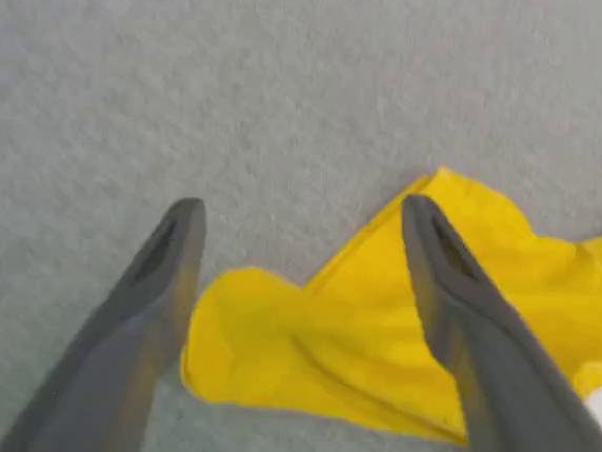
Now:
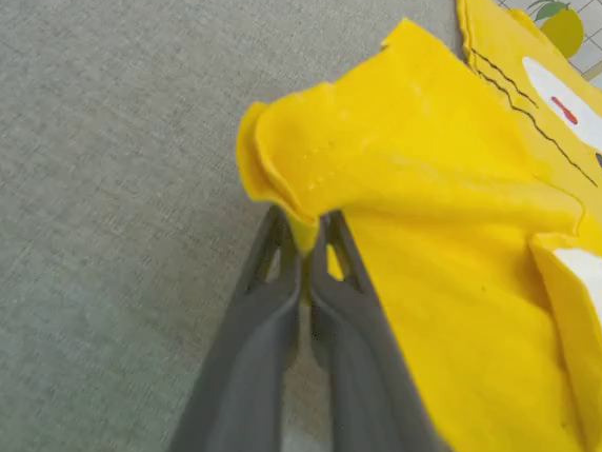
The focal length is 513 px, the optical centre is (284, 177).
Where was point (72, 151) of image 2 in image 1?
[135, 171]
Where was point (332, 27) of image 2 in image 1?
[417, 22]
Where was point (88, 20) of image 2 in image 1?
[155, 26]
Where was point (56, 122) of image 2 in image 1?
[119, 140]
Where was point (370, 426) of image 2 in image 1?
on the gripper
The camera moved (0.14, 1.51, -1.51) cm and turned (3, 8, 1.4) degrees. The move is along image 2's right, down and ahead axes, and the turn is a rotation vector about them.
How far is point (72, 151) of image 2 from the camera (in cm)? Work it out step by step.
Match in image 1: (135, 171)
Lens distortion: small
Without the rotation = (135, 171) rotated by (-3, -8, -1.4) degrees = (54, 203)
Shift in y = 203 - 151 = 52 px
Pixels from centre = 203 - 177 = 26 px
Depth = (focal length × move down - pixels from centre × move ahead) / shift = (513 × 1.51 - 26 × (-1.51)) / 52 = (774.63 - (-39.26)) / 52 = 813.89 / 52 = 15.7 cm
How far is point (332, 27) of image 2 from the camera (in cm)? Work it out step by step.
Match in image 1: (417, 22)
Lens distortion: small
Without the rotation = (417, 22) rotated by (-3, -8, -1.4) degrees = (338, 52)
Shift in y = 52 - 27 = 25 px
Pixels from centre = 52 - 177 = -125 px
Depth = (focal length × move down - pixels from centre × move ahead) / shift = (513 × 1.51 - (-125) × (-1.51)) / 25 = (774.63 - 188.75) / 25 = 585.88 / 25 = 23.4 cm
